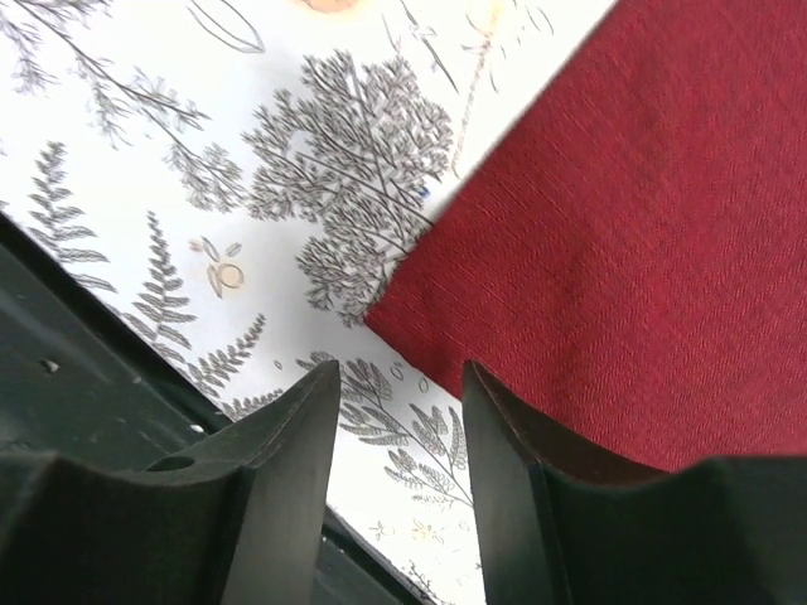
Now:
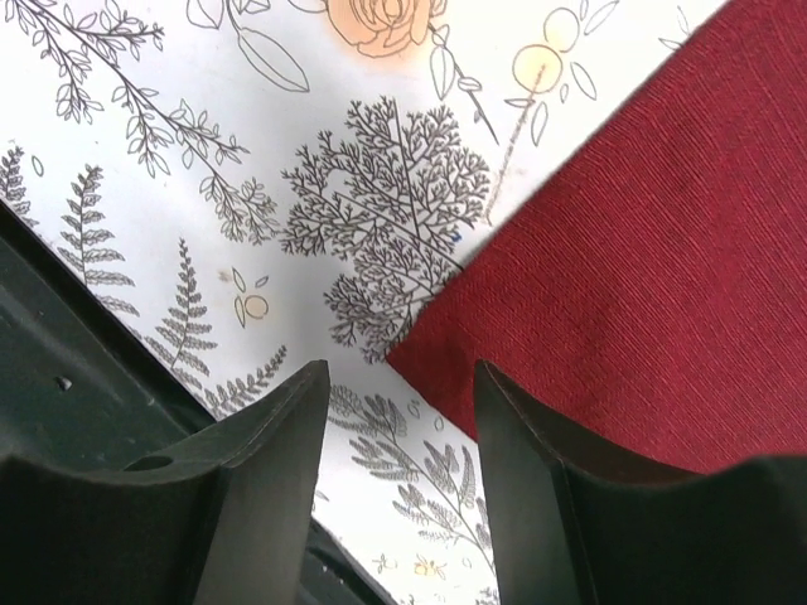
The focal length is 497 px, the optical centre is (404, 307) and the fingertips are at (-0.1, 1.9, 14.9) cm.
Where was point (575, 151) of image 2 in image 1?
[537, 95]
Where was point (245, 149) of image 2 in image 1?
[205, 114]
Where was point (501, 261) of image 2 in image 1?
[471, 213]
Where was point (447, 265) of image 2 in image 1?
[417, 221]
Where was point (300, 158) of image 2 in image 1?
[260, 120]
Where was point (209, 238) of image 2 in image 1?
[178, 209]
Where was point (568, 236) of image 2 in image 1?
[536, 183]
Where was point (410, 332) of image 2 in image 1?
[386, 292]
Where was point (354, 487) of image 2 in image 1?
[347, 456]
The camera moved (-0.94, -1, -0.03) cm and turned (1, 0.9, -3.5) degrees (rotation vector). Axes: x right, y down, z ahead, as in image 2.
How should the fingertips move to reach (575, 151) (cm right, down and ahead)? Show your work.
Same point in image 1: (537, 95)
Lens distortion: small
Without the rotation = (537, 95) rotated by (-1, -0.9, 3.5) degrees = (540, 114)
Parallax in y = 114 − 151 = -37 px
Pixels from centre = 114 − 307 = -193 px
Depth = (focal length × move down − pixels from centre × move ahead) ÷ parallax = (497 × (-1) − (-193) × (-0.03)) ÷ (-37) = (-497 − 5.79) ÷ (-37) = -502.79 ÷ (-37) = 13.6 cm
Right of the camera = (x − centre x) × depth ÷ focal length = (575 − 404) × 13.6 ÷ 497 = 4.7 cm
Down from the camera = (y − centre y) × depth ÷ focal length = (151 − 307) × 13.6 ÷ 497 = -4.3 cm
From the fingertips = (right, down, depth) − fingertips = (4.7, -4.3, 13.6) − (-0.1, 1.9, 14.9) = (4.8, -6.2, -1.3) cm
Between the fingers? no
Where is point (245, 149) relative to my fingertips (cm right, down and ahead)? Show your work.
Same point in image 1: (205, 114)
Lens distortion: small
Without the rotation = (205, 114) rotated by (-1, -0.9, 3.5) degrees = (209, 111)
Parallax in y = 111 − 149 = -38 px
Pixels from centre = 111 − 307 = -196 px
Depth = (focal length × move down − pixels from centre × move ahead) ÷ parallax = (497 × (-1) − (-196) × (-0.03)) ÷ (-38) = (-497 − 5.88) ÷ (-38) = -502.88 ÷ (-38) = 13.2 cm
Right of the camera = (x − centre x) × depth ÷ focal length = (245 − 404) × 13.2 ÷ 497 = -4.2 cm
Down from the camera = (y − centre y) × depth ÷ focal length = (149 − 307) × 13.2 ÷ 497 = -4.2 cm
From the fingertips = (right, down, depth) − fingertips = (-4.2, -4.2, 13.2) − (-0.1, 1.9, 14.9) = (-4.1, -6.1, -1.7) cm
Between the fingers? no
